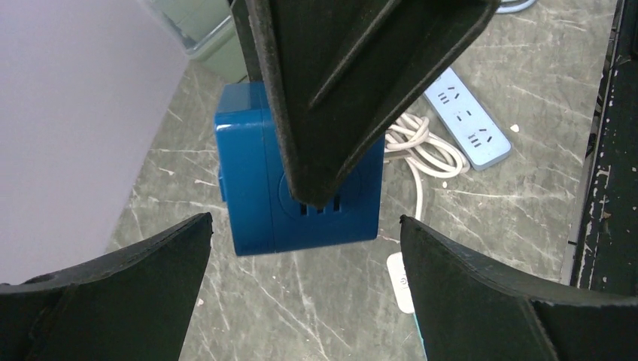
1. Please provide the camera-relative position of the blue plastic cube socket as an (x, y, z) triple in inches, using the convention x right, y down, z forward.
(-0.6, 0.6, 4.8)
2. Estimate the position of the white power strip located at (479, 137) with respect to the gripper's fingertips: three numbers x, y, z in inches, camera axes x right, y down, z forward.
(7.7, -2.8, 9.0)
